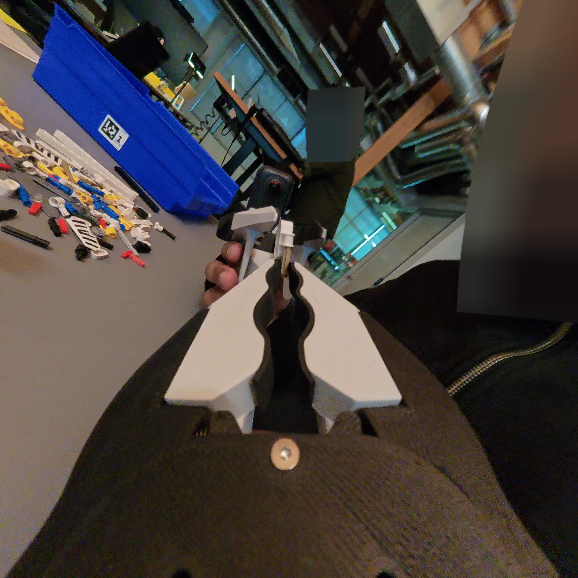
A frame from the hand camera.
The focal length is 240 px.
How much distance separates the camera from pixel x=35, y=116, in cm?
roughly 29.5 centimetres

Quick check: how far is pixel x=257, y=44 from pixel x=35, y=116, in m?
roughly 6.620 metres

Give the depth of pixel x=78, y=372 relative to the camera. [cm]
roughly 13.7 centimetres

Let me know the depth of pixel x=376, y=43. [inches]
roughly 124.5 inches

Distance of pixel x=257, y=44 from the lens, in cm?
roughly 490.4 centimetres

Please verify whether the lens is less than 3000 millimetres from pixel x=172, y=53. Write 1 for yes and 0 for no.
0

